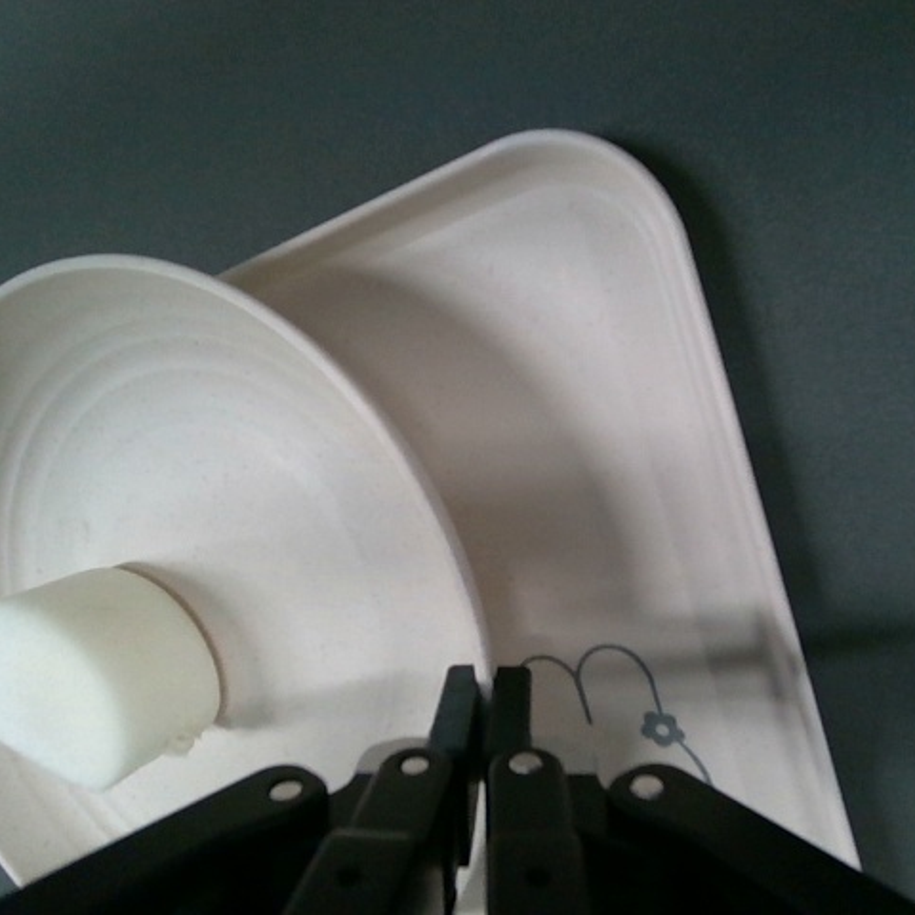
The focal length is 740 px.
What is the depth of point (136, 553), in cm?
20.0
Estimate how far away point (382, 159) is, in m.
0.18
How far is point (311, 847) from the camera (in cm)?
10.8
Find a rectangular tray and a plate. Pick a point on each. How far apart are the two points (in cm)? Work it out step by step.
Rectangular tray: at (509, 300), depth: about 17.6 cm
Plate: at (117, 410), depth: about 18.7 cm
Offset across the image: about 10.4 cm
Depth offset = 18.7 - 17.6 = 1.1 cm
Distance = sqrt(offset across the image^2 + depth offset^2) = sqrt(10.4^2 + 1.1^2) = 10.5 cm
